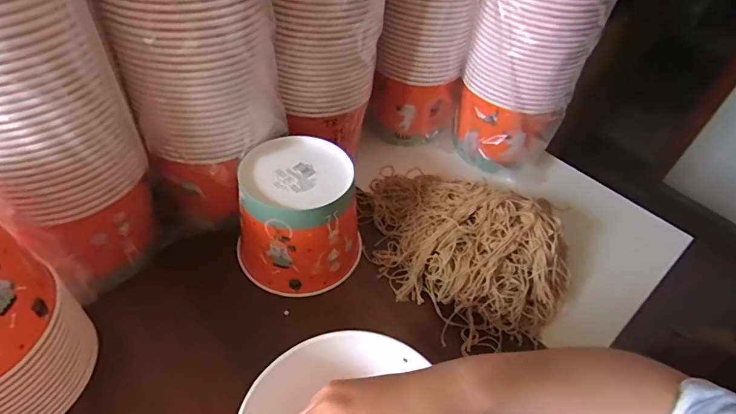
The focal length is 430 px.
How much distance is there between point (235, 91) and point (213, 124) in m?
0.044

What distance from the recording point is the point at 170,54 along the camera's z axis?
0.393m

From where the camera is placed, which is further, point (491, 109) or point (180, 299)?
point (491, 109)

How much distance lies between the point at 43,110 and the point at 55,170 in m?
0.061

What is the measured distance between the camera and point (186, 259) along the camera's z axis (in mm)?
497

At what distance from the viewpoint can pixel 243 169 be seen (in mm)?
488

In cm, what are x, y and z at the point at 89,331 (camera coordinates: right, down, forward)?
(-29.7, 13.3, 45.8)

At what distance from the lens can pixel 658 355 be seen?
5.794 ft

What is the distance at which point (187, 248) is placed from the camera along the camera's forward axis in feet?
1.652

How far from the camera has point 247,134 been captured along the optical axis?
0.474 m

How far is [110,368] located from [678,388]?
1.659 feet

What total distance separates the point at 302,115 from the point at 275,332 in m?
0.278

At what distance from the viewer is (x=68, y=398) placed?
41.1 cm

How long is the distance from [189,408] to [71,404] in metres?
0.109

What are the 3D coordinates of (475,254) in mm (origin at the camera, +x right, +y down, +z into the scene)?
(129, 57, 516)

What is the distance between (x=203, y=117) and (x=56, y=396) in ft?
0.975

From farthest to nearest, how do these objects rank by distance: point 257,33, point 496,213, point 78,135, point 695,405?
point 496,213 → point 257,33 → point 78,135 → point 695,405

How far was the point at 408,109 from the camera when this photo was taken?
2.307 ft

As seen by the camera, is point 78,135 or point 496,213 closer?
point 78,135

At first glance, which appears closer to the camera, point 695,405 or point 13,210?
point 695,405

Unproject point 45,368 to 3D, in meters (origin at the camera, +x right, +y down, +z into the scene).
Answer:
(-0.295, 0.148, 0.393)

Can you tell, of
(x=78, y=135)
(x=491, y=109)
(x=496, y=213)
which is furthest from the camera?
(x=491, y=109)

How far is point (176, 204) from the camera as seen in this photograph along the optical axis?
1.831 ft
